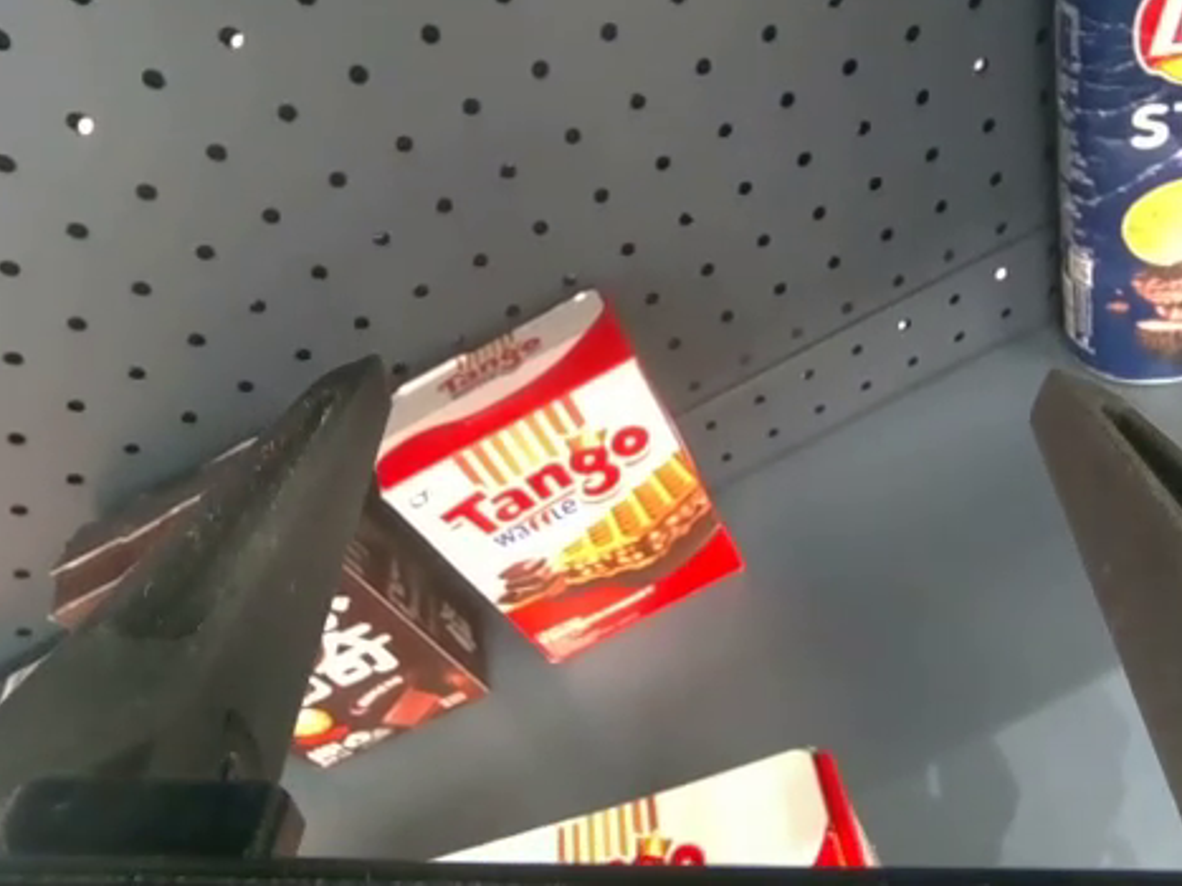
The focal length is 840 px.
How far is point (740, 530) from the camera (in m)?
0.385
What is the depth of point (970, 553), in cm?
33.8
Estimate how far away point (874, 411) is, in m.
0.402
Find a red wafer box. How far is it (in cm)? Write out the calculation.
Pixel: (558, 494)
Edge pixels: (434, 546), (675, 423)
Apparent size = sqrt((675 - 434)^2 + (546 - 423)^2) = 271 px
Physical size ≈ 9.9 cm
Depth = focal length * physical size / apparent size = 840 * 9.9 / 271 = 30.7 cm
